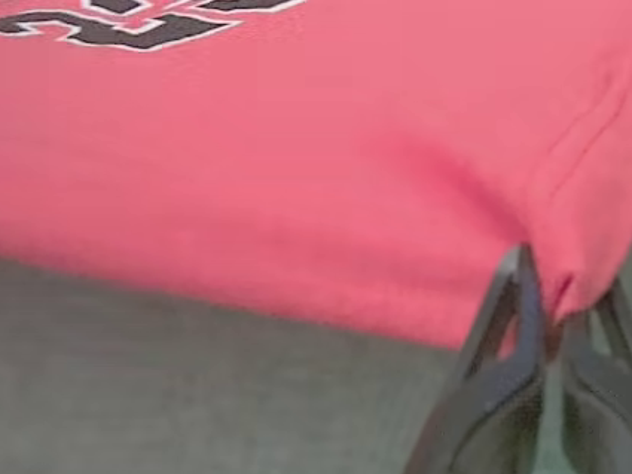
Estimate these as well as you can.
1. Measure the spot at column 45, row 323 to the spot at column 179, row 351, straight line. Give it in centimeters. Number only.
4.0
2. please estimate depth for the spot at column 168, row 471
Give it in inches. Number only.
6.9
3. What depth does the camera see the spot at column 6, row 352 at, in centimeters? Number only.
21.1
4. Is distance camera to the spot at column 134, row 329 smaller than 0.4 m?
Yes.
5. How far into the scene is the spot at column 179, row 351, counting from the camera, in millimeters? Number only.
194
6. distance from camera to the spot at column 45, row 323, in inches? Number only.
8.4
